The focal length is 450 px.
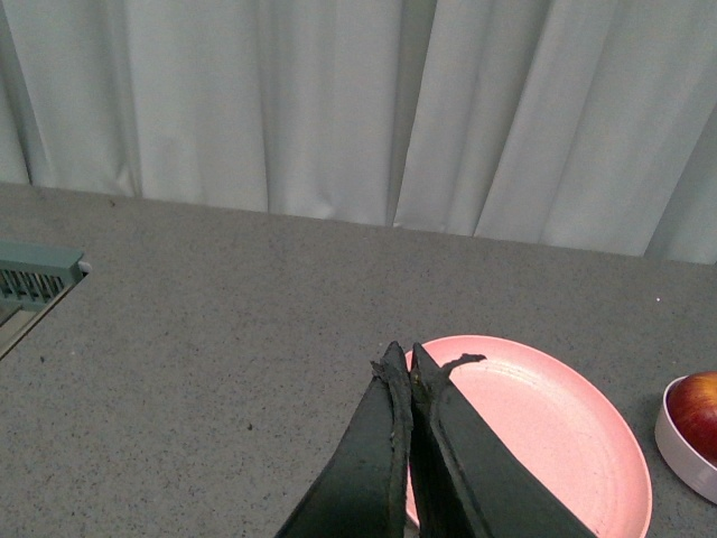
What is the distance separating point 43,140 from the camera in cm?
66.9

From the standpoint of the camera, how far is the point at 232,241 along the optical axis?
631 millimetres

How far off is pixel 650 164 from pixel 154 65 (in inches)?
26.86

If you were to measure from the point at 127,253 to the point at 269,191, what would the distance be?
0.223 metres

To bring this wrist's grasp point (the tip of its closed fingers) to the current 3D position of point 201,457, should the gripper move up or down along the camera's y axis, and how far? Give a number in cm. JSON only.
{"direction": "down", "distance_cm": 13.0}

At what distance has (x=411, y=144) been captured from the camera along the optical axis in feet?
2.000

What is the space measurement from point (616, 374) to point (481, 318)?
153 mm

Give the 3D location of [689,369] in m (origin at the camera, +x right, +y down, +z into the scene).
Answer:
(0.369, 0.104, 0.493)

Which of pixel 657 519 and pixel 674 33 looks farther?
pixel 674 33

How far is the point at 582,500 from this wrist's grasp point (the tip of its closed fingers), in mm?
339

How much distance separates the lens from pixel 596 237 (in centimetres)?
67.9

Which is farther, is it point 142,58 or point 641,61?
point 142,58

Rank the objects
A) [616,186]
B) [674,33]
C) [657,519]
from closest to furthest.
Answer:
[657,519]
[674,33]
[616,186]

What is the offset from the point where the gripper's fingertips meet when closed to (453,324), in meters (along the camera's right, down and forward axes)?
(0.101, 0.038, 0.419)

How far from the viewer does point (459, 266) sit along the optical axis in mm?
624

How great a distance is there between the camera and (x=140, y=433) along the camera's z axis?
1.237 feet

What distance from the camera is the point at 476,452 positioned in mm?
67

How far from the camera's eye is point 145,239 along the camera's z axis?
620mm

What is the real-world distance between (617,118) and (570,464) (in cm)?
44.6

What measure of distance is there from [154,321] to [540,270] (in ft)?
1.658

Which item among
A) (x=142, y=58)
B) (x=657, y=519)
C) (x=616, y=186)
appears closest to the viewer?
(x=657, y=519)

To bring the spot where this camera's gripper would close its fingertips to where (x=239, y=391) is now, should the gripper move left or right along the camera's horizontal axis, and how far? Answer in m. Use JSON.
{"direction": "left", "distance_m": 0.122}

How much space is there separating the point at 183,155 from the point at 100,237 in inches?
6.53

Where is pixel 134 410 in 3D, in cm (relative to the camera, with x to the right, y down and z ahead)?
(-19.8, 12.0, 39.4)

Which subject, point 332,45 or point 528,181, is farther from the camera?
point 528,181

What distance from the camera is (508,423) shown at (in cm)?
40.5

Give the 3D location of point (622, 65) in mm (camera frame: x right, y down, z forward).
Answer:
(324, -258, 543)
